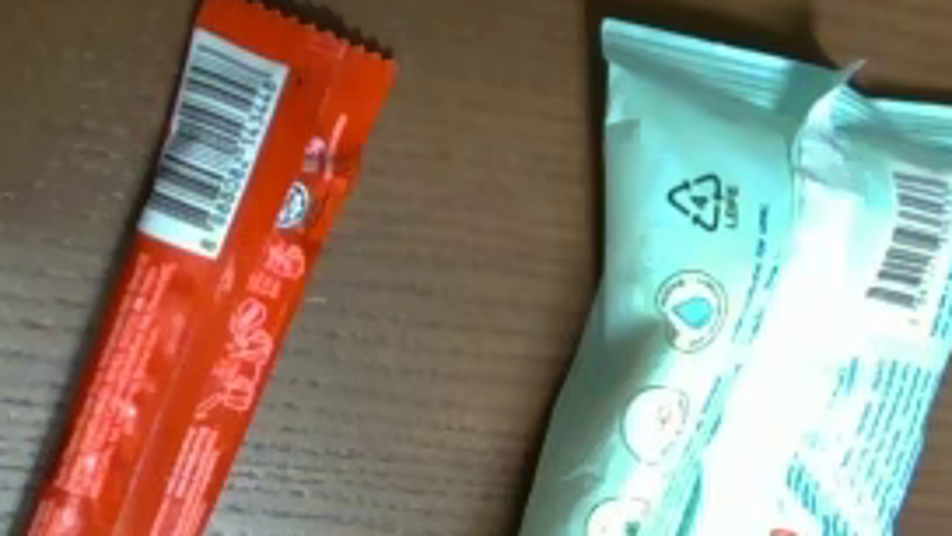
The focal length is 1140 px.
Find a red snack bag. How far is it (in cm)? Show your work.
Position in the image: (278, 96)
Edges: (73, 418), (224, 474)
Apparent span = √((224 − 73)² + (474 − 418)²) = 161 px
Physical span ≈ 2.7 cm
Distance from the camera = focal length × physical span ÷ apparent span = 1140 × 2.7 ÷ 161 = 19.1 cm
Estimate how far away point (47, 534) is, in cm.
18.5
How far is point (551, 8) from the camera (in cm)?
19.5
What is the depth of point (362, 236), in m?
0.195
